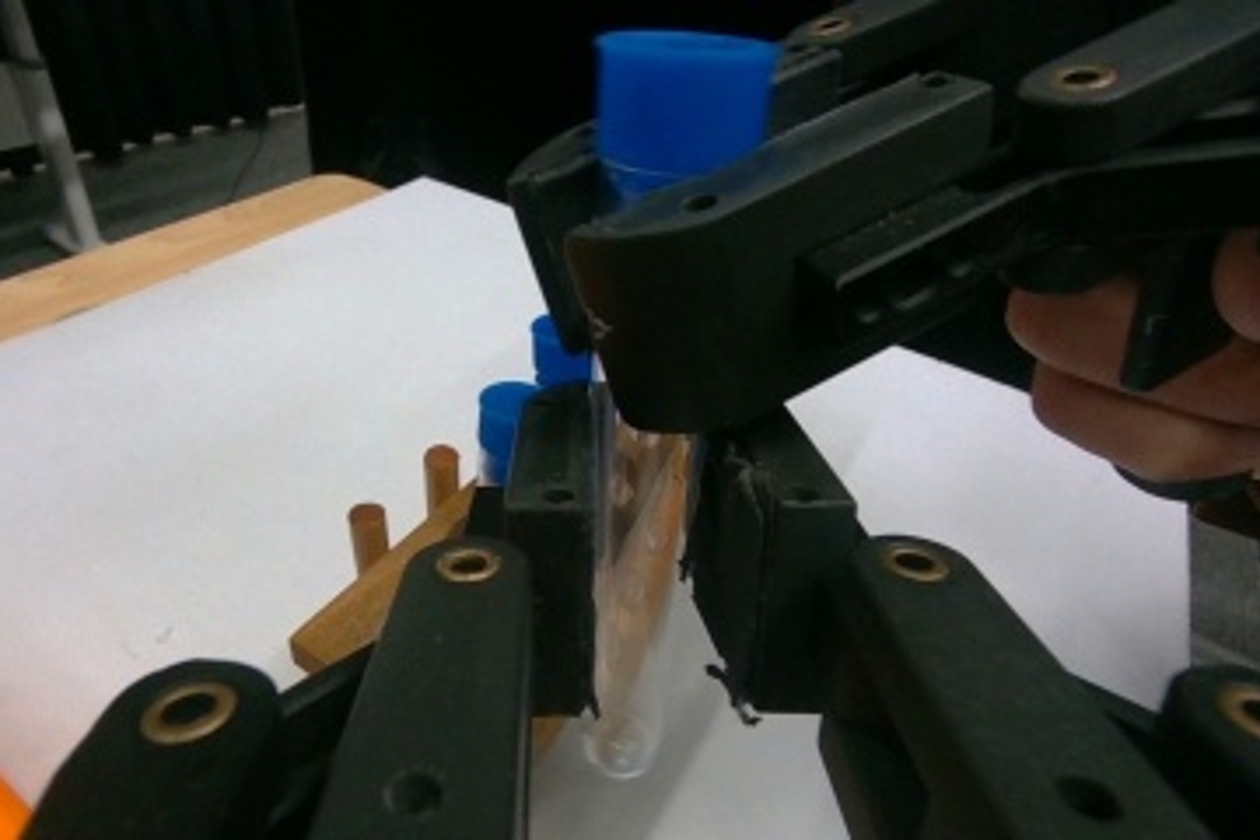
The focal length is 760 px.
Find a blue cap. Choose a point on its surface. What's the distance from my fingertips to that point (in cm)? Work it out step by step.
Where the fingertips would meet: pixel (638, 471), depth ≈ 11.4 cm
Blue cap: pixel (684, 78), depth ≈ 6.2 cm
Ahead = object depth - fingertip depth = 6.2 - 11.4 = -5.2 cm
Right of the fingertips ≈ -0.1 cm
Down from the fingertips ≈ -3.5 cm
Distance = √(ahead² + right² + down²) = √((-5.2)² + (-0.1)² + (-3.5)²) = 6.3 cm
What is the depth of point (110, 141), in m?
2.03
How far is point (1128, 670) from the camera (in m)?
0.27
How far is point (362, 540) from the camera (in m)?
0.20
